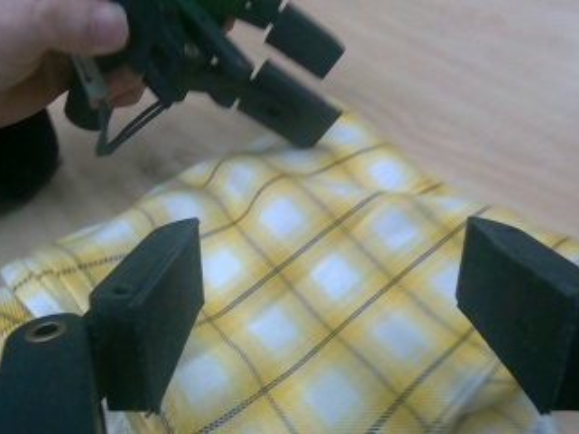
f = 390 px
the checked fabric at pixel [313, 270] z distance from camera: 18.5 cm
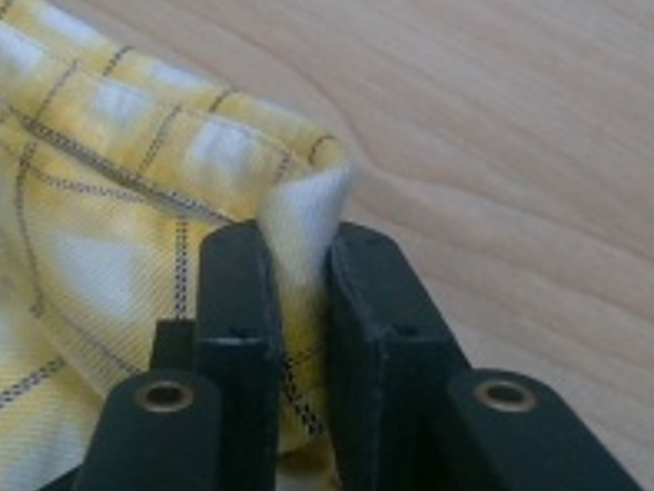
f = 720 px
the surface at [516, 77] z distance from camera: 17.4 cm
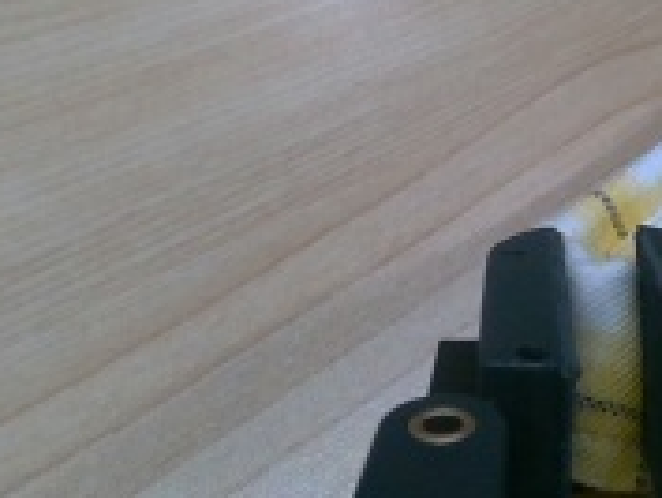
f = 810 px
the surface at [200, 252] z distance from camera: 15.1 cm
